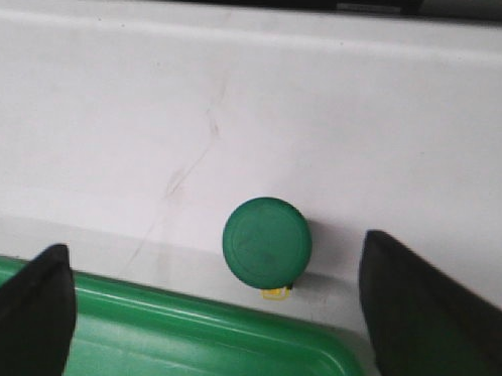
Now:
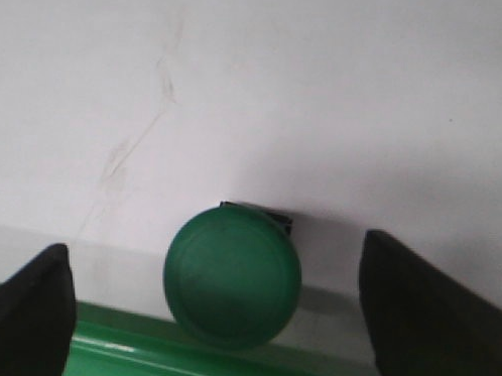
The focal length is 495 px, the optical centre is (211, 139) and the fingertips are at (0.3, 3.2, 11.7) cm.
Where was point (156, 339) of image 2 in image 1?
[204, 304]
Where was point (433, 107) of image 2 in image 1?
[410, 143]
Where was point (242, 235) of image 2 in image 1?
[274, 214]
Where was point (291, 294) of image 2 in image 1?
[304, 252]
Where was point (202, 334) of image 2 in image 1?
[247, 276]
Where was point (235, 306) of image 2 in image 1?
[269, 259]
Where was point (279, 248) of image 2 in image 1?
[298, 223]
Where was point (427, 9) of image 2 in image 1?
[404, 74]
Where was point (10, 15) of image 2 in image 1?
[99, 77]
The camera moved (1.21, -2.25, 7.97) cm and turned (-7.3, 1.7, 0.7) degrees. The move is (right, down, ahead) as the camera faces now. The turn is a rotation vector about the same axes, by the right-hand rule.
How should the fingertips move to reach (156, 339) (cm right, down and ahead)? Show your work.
Same point in image 1: (204, 304)
Lens distortion: small
With the camera's turn undone = (204, 304) rotated by (7.3, -1.7, -0.7) degrees = (191, 237)
Shift in y = 237 − 339 = -102 px
Pixels from centre = 237 − 139 = 98 px
Depth = (focal length × move down − pixels from centre × move ahead) / shift = (495 × (-2.25) − 98 × 7.97) / (-102) = (-1113.75 − 781.06) / (-102) = -1894.81 / (-102) = 18.6 cm
Right of the camera = (x − centre x) × depth / focal length = (156 − 211) × 18.6 / 495 = -2.1 cm
Down from the camera = (y − centre y) × depth / focal length = (339 − 139) × 18.6 / 495 = 7.5 cm
Offset = (right, down, depth) − fingertips = (-2.1, 7.5, 18.6) − (0.3, 3.2, 11.7) = (-2.4, 4.3, 6.9) cm
Between the fingers? no
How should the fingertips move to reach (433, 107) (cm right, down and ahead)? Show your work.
Same point in image 1: (410, 143)
Lens distortion: small
With the camera's turn undone = (410, 143) rotated by (7.3, -1.7, -0.7) degrees = (394, 78)
Shift in x = 394 − 433 = -39 px
Pixels from centre = 394 − 211 = 183 px
Depth = (focal length × move right − pixels from centre × move ahead) / shift = (495 × 1.21 − 183 × 7.97) / (-39) = (598.95 − 1458.51) / (-39) = -859.56 / (-39) = 22.0 cm
Right of the camera = (x − centre x) × depth / focal length = (433 − 211) × 22.0 / 495 = 9.9 cm
Down from the camera = (y − centre y) × depth / focal length = (107 − 139) × 22.0 / 495 = -1.4 cm
Offset = (right, down, depth) − fingertips = (9.9, -1.4, 22.0) − (0.3, 3.2, 11.7) = (9.6, -4.6, 10.3) cm
Between the fingers? no
